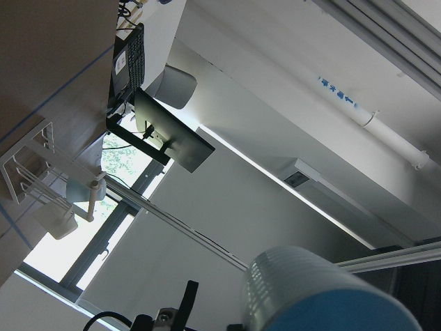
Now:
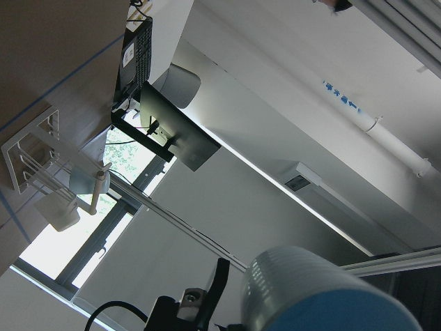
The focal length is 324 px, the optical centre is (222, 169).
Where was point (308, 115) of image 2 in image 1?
[305, 111]
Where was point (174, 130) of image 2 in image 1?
[169, 134]
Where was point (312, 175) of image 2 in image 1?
[310, 171]
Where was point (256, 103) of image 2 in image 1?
[253, 101]
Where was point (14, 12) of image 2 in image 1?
[2, 35]
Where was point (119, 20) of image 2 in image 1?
[108, 32]
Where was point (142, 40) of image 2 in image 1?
[134, 46]
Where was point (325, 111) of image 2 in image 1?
[321, 107]
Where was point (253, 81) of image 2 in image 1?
[249, 80]
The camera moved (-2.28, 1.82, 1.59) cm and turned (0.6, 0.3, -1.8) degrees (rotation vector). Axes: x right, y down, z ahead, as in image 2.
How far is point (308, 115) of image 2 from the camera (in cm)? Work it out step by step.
Same point in image 1: (305, 111)
Lens distortion: small
Corrected for the turn = (305, 111) rotated by (-0.6, -0.3, 1.8) degrees = (305, 117)
Parallax in x = 305 − 308 = -3 px, too small to triangulate
Estimated depth ≈ 248.4 cm
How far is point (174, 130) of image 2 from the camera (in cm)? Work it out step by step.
Same point in image 1: (169, 134)
Lens distortion: small
Corrected for the turn = (169, 134) rotated by (-0.6, -0.3, 1.8) degrees = (168, 136)
Parallax in x = 168 − 174 = -6 px, too small to triangulate
Estimated depth ≈ 114.9 cm
